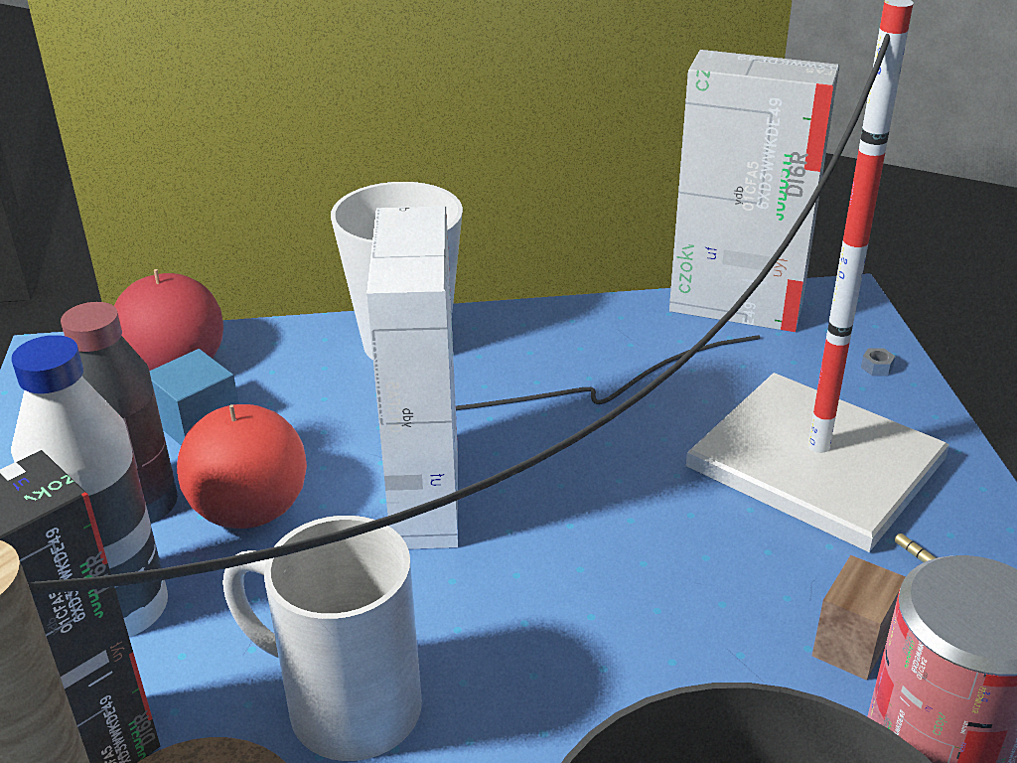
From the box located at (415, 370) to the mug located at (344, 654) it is 6.2 inches.
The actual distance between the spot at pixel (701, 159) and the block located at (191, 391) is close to 14.7 inches.
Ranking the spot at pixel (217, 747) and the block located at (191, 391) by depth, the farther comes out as the block located at (191, 391).
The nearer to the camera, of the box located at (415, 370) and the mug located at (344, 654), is the mug.
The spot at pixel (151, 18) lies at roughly 41.3 inches from the camera.
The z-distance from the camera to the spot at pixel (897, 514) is 28.0 inches.
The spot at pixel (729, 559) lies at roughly 27.1 inches from the camera.
